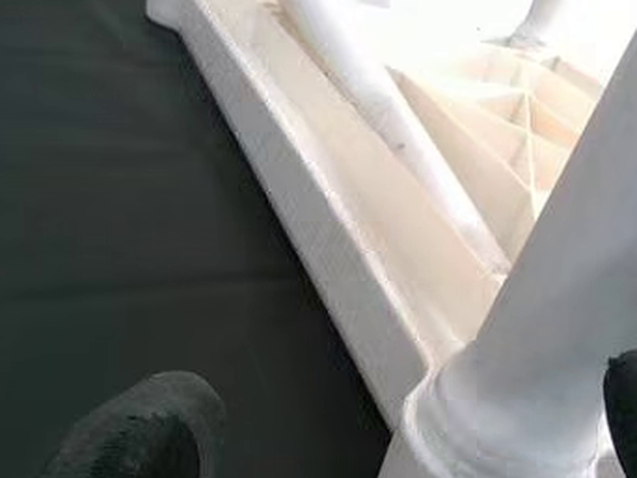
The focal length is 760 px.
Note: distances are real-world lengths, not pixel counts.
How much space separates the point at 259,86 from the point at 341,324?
0.489ft

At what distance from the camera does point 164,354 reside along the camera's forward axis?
0.27 m

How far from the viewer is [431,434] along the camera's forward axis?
7.87 inches

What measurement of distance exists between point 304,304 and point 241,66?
0.15 m

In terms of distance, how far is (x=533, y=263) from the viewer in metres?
0.18

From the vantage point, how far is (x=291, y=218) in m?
0.33

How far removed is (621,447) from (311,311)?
0.722 feet

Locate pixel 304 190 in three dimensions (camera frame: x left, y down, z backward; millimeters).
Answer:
(6, -19, -317)

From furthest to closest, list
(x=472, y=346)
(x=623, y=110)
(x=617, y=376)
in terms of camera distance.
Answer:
(x=472, y=346)
(x=623, y=110)
(x=617, y=376)

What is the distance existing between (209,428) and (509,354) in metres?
0.11

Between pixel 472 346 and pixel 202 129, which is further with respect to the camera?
pixel 202 129

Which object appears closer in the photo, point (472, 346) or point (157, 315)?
point (472, 346)

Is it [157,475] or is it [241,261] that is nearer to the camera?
[157,475]

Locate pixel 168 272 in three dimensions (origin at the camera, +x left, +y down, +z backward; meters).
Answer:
(0.060, 0.014, -0.312)

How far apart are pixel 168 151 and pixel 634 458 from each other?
0.34 meters

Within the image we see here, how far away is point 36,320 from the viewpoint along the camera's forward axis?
269mm

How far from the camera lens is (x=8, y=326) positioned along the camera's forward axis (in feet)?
0.86

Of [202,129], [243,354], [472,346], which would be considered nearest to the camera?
[472,346]

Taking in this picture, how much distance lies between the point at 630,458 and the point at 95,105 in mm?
389

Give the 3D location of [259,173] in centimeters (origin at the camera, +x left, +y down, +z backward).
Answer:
(2.8, -3.1, -37.3)

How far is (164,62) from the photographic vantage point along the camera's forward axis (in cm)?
51.1

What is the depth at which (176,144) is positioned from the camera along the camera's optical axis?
409 mm

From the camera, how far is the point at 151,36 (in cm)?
55.4
